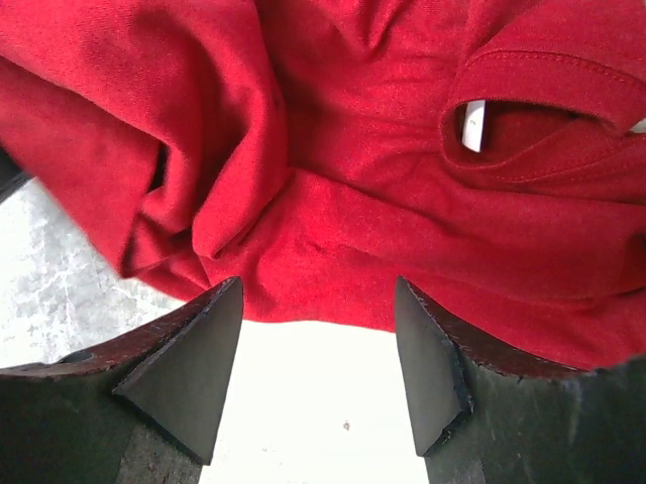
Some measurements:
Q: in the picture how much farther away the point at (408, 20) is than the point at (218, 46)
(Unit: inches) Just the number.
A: 1.3
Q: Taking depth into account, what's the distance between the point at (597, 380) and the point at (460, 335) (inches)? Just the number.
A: 2.1
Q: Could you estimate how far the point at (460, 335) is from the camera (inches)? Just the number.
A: 3.6
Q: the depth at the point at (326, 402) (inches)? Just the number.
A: 10.1
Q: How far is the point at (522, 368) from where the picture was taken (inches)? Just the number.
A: 2.7
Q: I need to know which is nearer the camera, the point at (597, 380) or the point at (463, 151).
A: point at (597, 380)
